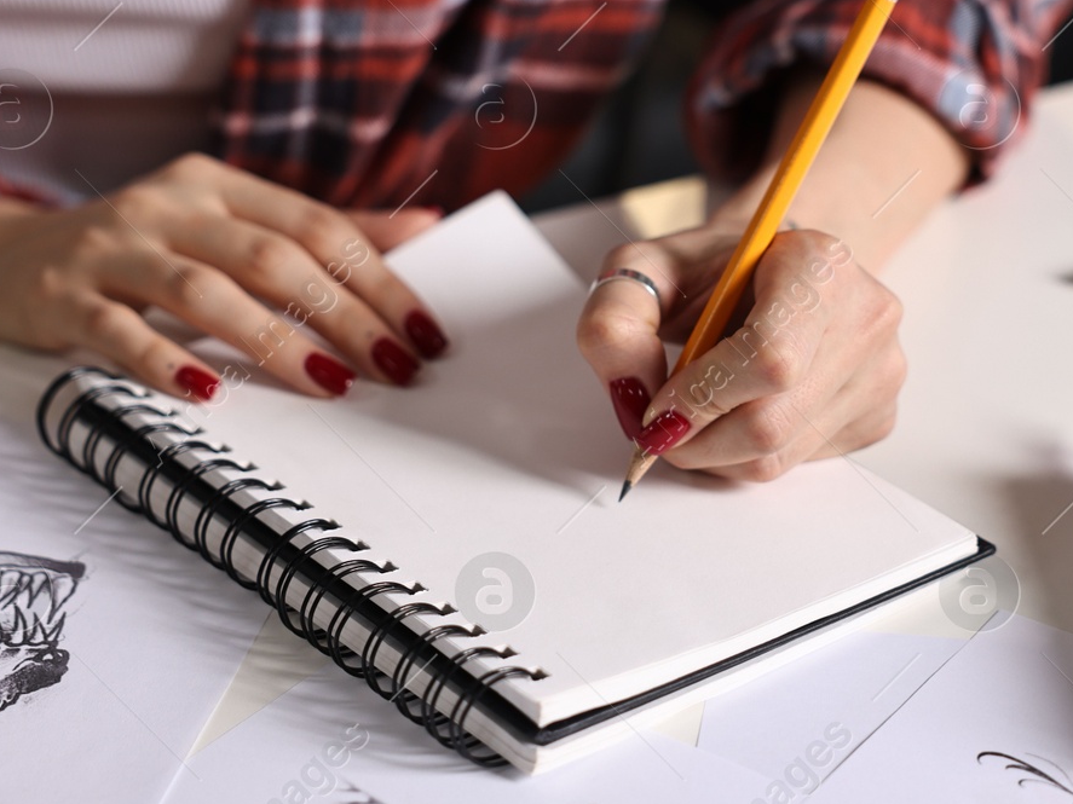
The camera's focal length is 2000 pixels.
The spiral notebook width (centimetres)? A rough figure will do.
It measures about 13 centimetres.
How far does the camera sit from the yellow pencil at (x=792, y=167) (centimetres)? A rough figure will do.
54 centimetres.
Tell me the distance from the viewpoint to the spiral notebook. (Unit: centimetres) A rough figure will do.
Approximately 52 centimetres.
